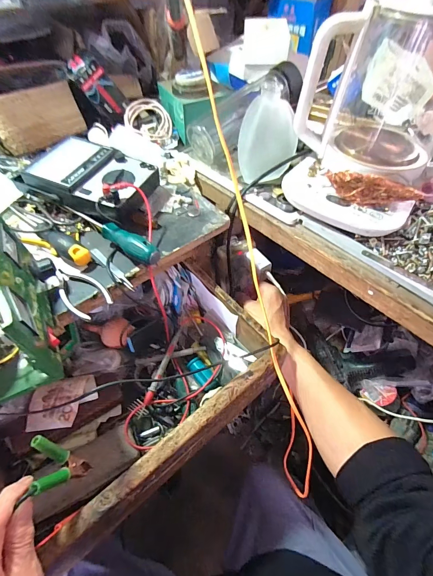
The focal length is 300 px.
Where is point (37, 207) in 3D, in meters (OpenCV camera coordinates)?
(-0.271, -0.121, 0.458)

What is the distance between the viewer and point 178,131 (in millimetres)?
574

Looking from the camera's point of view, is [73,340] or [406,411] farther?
[406,411]

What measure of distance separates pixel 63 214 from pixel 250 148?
11.59 inches

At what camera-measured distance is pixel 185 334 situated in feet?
1.685

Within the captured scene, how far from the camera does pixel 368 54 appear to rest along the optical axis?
488mm

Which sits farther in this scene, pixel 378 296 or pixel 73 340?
pixel 73 340

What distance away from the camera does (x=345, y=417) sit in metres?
0.375

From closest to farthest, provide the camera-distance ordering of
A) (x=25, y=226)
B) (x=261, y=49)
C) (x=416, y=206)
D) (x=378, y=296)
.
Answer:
(x=378, y=296) < (x=416, y=206) < (x=25, y=226) < (x=261, y=49)

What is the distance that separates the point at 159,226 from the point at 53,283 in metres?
0.162

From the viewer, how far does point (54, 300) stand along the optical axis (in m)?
0.373

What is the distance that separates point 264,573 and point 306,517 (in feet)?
0.408

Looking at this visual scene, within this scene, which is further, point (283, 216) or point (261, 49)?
point (261, 49)

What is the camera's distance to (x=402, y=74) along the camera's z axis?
1.555 feet

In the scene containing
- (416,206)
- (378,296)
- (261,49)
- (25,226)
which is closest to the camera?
(378,296)

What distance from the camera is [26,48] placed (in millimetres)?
603

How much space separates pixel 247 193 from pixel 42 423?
43.3cm

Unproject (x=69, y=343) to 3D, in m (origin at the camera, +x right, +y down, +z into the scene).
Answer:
(-0.236, 0.090, 0.489)

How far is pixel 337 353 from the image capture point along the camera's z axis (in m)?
0.675

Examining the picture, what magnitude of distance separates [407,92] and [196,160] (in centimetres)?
35.1

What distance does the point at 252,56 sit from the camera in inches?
23.06

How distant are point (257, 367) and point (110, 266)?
233mm

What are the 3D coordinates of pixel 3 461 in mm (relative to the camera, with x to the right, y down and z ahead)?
(-287, 234, 408)
